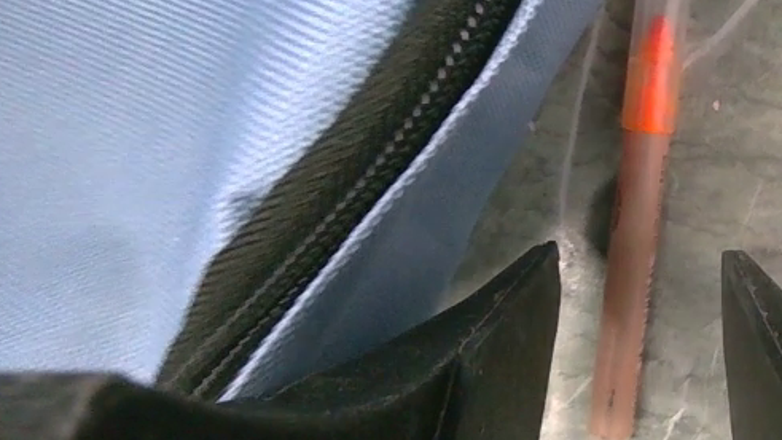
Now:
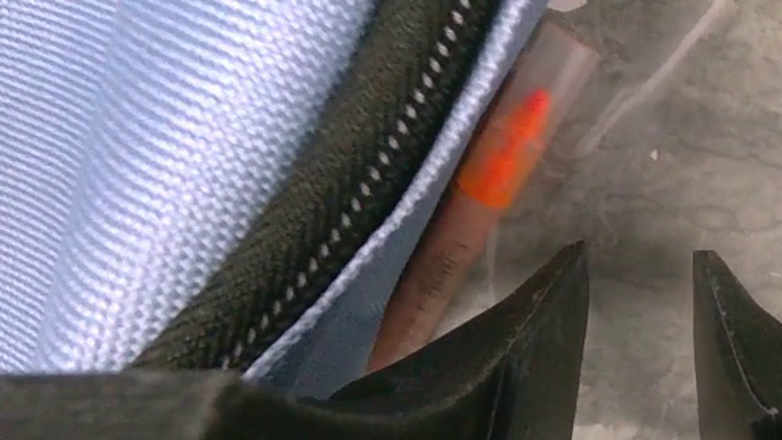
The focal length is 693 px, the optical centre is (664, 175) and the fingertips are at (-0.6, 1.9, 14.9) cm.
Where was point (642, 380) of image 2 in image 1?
[697, 320]
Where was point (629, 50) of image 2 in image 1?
[696, 7]
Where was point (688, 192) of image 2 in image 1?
[747, 141]
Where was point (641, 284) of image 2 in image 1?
[700, 228]
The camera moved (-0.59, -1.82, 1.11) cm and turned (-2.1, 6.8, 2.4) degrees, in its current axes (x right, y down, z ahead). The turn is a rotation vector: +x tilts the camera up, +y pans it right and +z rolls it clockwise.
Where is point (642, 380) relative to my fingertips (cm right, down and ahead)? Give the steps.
Same point in image 1: (697, 320)
Lens distortion: small
Without the rotation = (697, 320) rotated by (2.1, -6.8, -2.4) degrees = (620, 294)
Parallax in y = 294 - 380 = -86 px
Pixels from centre = 294 - 175 = 119 px
Depth = (focal length * move down - pixels from centre * move ahead) / parallax = (693 * (-1.82) - 119 * 1.11) / (-86) = (-1261.26 - 132.09) / (-86) = -1393.35 / (-86) = 16.2 cm
Right of the camera = (x - centre x) * depth / focal length = (642 - 664) * 16.2 / 693 = -0.5 cm
Down from the camera = (y - centre y) * depth / focal length = (380 - 175) * 16.2 / 693 = 4.8 cm
From the fingertips = (right, down, depth) - fingertips = (-0.5, 4.8, 16.2) - (-0.6, 1.9, 14.9) = (0.1, 2.9, 1.3) cm
Would the fingertips close on that exact spot? no
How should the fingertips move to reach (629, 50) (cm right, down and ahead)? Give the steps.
Same point in image 1: (696, 7)
Lens distortion: small
Without the rotation = (696, 7) rotated by (2.1, -6.8, -2.4) degrees = (606, -20)
Parallax in y = -20 - 50 = -70 px
Pixels from centre = -20 - 175 = -195 px
Depth = (focal length * move down - pixels from centre * move ahead) / parallax = (693 * (-1.82) - (-195) * 1.11) / (-70) = (-1261.26 - (-216.45)) / (-70) = -1044.81 / (-70) = 14.9 cm
Right of the camera = (x - centre x) * depth / focal length = (629 - 664) * 14.9 / 693 = -0.8 cm
Down from the camera = (y - centre y) * depth / focal length = (50 - 175) * 14.9 / 693 = -2.7 cm
From the fingertips = (right, down, depth) - fingertips = (-0.8, -2.7, 14.9) - (-0.6, 1.9, 14.9) = (-0.2, -4.6, 0.0) cm
Would the fingertips close on that exact spot? no
